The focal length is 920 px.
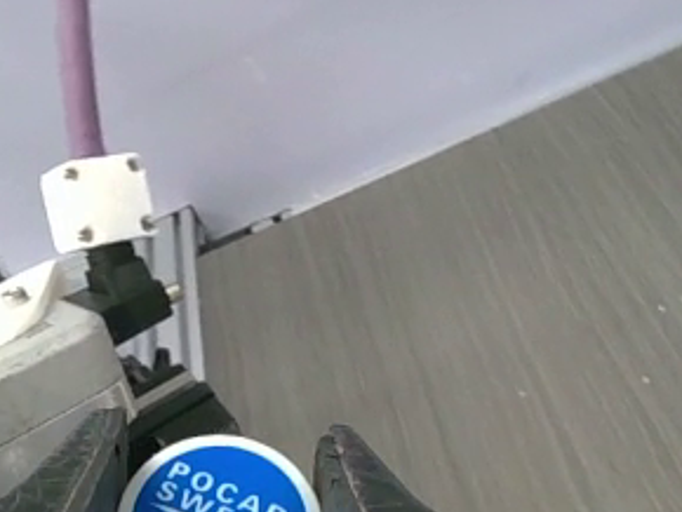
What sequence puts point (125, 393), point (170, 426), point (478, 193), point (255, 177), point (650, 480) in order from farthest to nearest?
point (255, 177)
point (478, 193)
point (650, 480)
point (170, 426)
point (125, 393)

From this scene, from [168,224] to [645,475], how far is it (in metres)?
0.505

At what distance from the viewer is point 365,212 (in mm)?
773

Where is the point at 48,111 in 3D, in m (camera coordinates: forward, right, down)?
(0.786, -0.254, -0.125)

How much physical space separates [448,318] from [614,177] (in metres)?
0.162

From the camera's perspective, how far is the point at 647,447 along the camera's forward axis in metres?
0.536

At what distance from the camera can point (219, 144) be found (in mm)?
835

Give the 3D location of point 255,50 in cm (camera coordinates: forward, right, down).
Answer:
(78.3, -7.4, -17.1)

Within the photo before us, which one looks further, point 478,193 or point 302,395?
point 478,193

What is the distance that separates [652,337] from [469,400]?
4.62 inches

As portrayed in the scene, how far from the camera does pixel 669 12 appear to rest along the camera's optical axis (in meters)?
0.827

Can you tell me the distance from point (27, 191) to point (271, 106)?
0.781 ft

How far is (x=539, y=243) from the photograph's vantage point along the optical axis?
26.64 inches

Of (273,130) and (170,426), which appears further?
(273,130)

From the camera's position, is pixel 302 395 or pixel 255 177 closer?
pixel 302 395

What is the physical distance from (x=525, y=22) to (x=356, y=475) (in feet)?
2.452

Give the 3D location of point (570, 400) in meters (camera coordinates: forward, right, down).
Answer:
(0.575, 0.139, 0.089)

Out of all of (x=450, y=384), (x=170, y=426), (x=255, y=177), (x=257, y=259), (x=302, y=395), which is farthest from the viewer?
(x=255, y=177)

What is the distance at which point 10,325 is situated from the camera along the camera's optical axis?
0.172 m

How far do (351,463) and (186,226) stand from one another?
2.485 ft

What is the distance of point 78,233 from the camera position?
0.185 metres

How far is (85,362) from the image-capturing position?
17.3 cm

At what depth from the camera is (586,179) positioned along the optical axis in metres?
0.702
